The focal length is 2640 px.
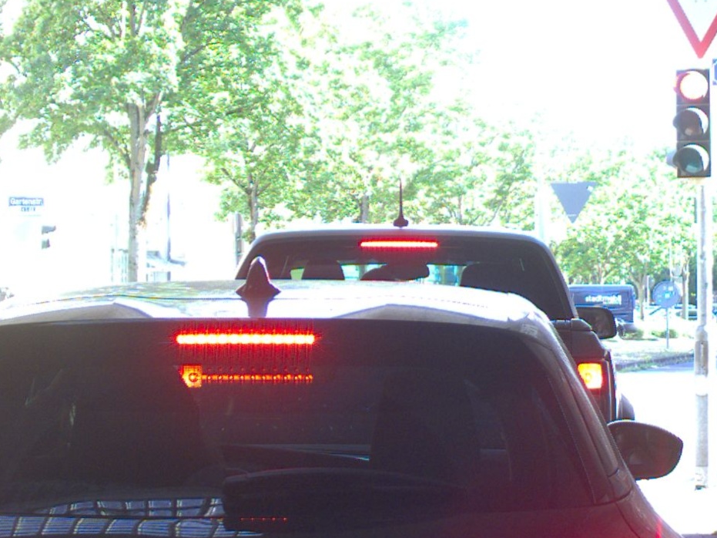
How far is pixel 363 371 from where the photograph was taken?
475 cm

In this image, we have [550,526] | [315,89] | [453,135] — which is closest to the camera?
[550,526]

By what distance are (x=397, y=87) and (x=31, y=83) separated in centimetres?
1068

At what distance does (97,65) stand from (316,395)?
165 ft

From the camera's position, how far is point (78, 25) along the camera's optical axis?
60.2 metres

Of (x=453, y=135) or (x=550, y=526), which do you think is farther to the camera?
(x=453, y=135)

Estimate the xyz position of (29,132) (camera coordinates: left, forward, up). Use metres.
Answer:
(7.11, 57.63, 2.92)

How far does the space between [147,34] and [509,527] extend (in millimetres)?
54686

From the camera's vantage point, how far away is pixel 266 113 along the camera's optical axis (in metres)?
61.8

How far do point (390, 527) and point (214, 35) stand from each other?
2115 inches

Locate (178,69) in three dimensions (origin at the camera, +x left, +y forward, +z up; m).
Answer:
(3.67, 54.24, 4.03)

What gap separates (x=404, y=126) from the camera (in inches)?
3072

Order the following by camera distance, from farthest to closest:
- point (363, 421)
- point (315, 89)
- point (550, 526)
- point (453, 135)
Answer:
1. point (453, 135)
2. point (315, 89)
3. point (363, 421)
4. point (550, 526)

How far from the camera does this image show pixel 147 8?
191 ft

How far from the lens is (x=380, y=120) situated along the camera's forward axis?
68056mm

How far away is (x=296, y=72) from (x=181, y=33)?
9.03 ft

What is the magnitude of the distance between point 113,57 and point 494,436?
50.5 metres

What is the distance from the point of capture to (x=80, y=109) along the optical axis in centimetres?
5977

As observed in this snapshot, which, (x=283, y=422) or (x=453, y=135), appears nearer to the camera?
(x=283, y=422)

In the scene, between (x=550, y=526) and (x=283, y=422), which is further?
(x=283, y=422)

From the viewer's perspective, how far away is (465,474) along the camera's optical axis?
14.9ft

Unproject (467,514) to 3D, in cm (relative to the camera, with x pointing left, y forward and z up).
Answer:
(-19, 456, -42)

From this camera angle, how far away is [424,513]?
14.8 ft
